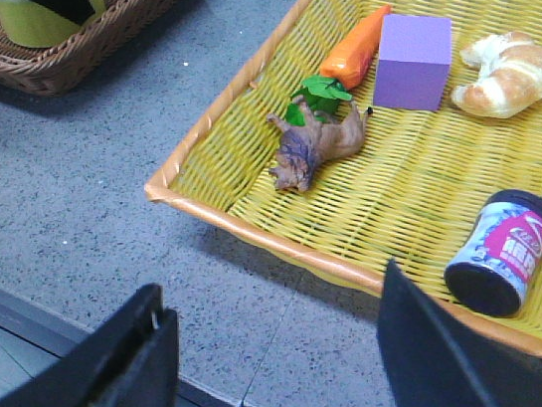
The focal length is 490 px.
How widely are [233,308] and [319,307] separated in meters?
0.060

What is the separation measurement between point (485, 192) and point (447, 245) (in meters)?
0.067

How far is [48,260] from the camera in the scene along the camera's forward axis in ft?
1.203

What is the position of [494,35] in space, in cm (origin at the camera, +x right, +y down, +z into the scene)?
(21.1, -15.8, 46.1)

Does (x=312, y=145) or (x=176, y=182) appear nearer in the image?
(x=176, y=182)

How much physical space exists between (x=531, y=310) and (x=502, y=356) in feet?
0.907

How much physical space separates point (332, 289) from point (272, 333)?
54 mm

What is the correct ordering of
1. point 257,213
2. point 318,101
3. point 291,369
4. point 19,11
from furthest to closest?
1. point 19,11
2. point 318,101
3. point 257,213
4. point 291,369

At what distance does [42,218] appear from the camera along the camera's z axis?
1.283ft

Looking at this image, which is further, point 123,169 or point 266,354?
point 123,169

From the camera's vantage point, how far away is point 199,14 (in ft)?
1.923

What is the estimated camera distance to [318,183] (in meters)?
0.406

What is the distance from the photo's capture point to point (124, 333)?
8.8 cm

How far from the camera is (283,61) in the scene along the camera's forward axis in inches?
17.70

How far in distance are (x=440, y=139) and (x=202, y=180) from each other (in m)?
0.221

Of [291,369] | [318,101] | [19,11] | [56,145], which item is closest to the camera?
[291,369]

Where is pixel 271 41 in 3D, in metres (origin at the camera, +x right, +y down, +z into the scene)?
(0.001, -0.148, 0.442)

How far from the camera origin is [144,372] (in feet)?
0.306

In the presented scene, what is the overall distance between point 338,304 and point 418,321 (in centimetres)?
25.9

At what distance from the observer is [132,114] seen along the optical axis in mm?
470

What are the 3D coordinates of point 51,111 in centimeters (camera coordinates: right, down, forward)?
(-21.3, -8.9, 47.1)

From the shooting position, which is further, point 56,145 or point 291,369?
point 56,145

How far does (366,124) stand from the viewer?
1.483 ft
